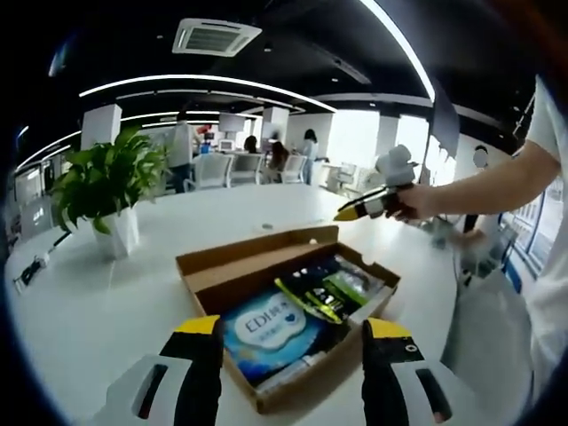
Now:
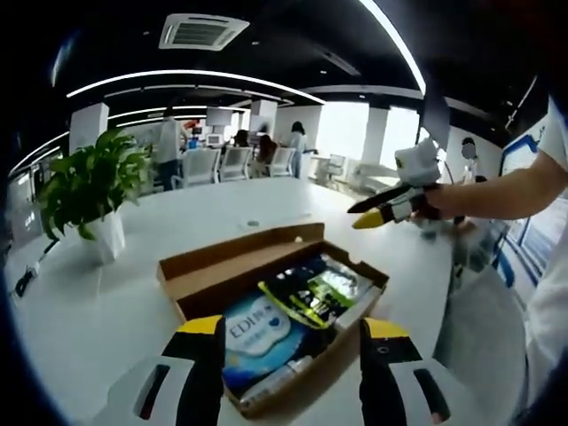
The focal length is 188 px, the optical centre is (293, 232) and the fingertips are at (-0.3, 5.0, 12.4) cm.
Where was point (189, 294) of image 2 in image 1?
[208, 287]
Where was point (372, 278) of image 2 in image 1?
[384, 278]
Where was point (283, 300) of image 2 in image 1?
[299, 295]
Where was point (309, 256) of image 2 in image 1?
[323, 256]
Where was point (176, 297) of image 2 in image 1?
[194, 290]
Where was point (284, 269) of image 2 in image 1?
[300, 268]
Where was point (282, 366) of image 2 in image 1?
[297, 360]
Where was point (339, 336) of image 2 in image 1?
[351, 333]
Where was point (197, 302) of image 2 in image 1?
[215, 295]
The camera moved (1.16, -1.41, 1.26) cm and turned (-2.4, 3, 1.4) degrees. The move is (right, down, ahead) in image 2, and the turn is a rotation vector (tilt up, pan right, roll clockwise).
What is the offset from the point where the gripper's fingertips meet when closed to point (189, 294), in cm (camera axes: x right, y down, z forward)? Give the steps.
In image 1: (208, 287)
Lens distortion: too large to triangulate
Depth by eye ≈ 20.0 cm
Right of the camera ≈ -12.9 cm
Down from the camera ≈ 7.7 cm
Offset = (right, down, depth) - fingertips = (-12.9, 7.7, 20.0) - (-0.3, 5.0, 12.4) = (-12.6, 2.7, 7.6) cm
Between the fingers? no
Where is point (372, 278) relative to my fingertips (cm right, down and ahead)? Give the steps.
In image 1: (384, 278)
Lens distortion: too large to triangulate
Depth by eye ≈ 30.6 cm
Right of the camera ≈ 14.0 cm
Down from the camera ≈ 8.1 cm
Offset = (right, down, depth) - fingertips = (14.0, 8.1, 30.6) - (-0.3, 5.0, 12.4) = (14.3, 3.1, 18.2) cm
Between the fingers? no
